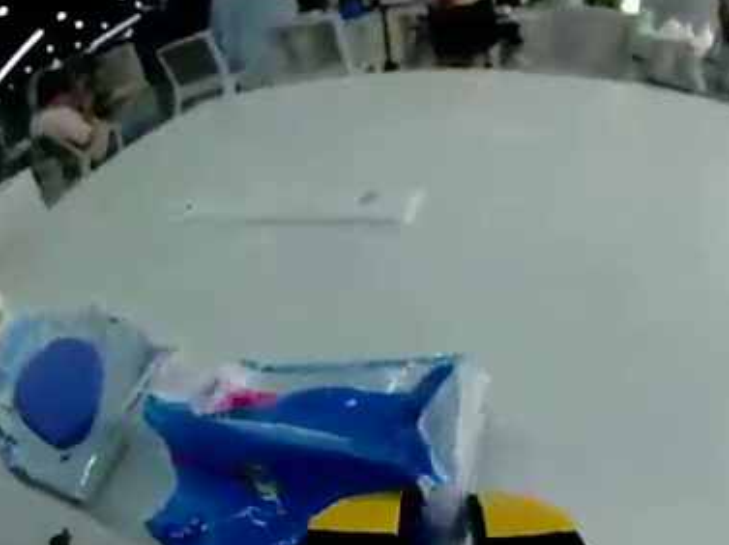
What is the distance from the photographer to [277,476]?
13.6cm

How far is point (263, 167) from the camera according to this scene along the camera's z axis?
446 mm

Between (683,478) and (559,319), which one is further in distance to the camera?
(559,319)

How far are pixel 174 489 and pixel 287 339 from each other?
0.332ft

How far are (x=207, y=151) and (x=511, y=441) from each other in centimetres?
56.4

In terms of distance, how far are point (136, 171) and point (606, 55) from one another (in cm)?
188.9

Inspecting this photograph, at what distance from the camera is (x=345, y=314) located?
0.227m

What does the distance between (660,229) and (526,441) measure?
0.203m

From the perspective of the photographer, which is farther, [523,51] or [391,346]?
[523,51]

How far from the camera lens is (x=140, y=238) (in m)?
0.376

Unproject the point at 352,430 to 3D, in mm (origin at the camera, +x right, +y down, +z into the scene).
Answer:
(-5, 52, 130)

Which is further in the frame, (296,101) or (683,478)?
(296,101)

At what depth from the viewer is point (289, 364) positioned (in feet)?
0.669

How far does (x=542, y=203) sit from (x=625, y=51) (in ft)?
5.918

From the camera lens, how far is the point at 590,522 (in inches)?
4.38

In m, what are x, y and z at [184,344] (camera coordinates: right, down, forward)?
(-0.112, 0.041, 0.234)

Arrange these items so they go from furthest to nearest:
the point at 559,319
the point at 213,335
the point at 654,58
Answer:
the point at 654,58, the point at 213,335, the point at 559,319

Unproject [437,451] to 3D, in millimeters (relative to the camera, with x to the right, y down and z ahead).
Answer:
(20, 51, 108)

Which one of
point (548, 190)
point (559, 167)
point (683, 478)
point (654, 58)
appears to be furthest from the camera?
point (654, 58)

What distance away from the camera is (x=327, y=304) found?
0.778ft

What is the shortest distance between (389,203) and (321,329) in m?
0.136

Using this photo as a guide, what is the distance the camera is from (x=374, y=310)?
226 millimetres

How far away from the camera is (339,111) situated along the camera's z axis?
58.5 cm
